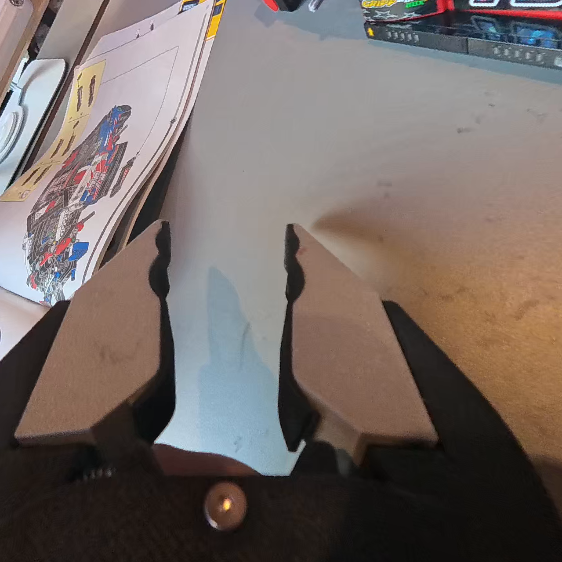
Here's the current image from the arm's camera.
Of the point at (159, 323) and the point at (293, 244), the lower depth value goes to the point at (159, 323).
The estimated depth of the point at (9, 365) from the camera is seven centimetres.
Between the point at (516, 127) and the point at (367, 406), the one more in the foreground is the point at (367, 406).
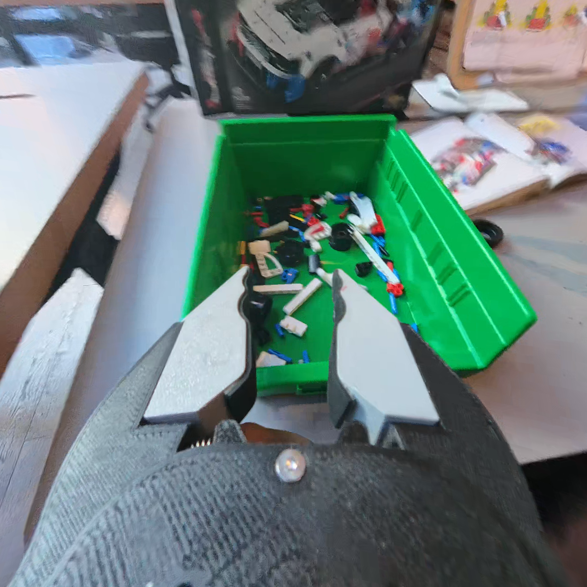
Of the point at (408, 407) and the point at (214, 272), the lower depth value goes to the point at (408, 407).
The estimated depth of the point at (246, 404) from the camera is eight centimetres.
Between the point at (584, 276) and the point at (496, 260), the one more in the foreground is the point at (496, 260).
